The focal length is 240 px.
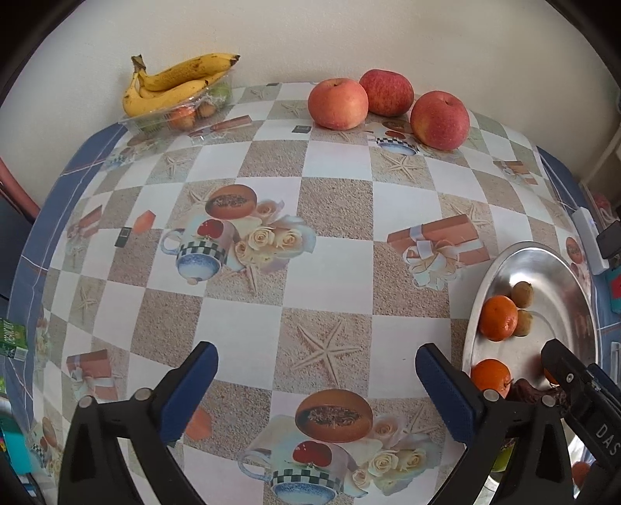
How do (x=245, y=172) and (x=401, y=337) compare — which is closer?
(x=401, y=337)

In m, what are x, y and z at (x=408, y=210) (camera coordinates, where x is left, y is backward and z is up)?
(-0.083, -0.195, 0.056)

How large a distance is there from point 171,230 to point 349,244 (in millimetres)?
166

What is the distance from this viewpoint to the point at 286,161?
0.723 feet

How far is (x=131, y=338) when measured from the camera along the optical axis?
0.516ft

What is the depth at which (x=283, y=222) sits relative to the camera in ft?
0.645

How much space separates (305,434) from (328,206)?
18.0cm

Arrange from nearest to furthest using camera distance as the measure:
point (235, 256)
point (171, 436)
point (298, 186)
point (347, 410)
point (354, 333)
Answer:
point (171, 436), point (347, 410), point (354, 333), point (235, 256), point (298, 186)

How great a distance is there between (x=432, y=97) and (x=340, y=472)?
36.8cm

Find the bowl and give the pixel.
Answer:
(543, 264)

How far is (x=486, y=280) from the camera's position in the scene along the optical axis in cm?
14.1

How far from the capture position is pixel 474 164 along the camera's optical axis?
22.9cm

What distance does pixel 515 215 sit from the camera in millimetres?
190

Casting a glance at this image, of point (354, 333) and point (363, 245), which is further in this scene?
point (363, 245)

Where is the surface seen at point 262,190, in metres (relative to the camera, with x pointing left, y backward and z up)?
(0.048, -0.208, 0.077)

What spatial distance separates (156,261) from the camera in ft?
0.608

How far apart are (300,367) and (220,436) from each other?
8.2 cm

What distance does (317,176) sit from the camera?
21.1cm
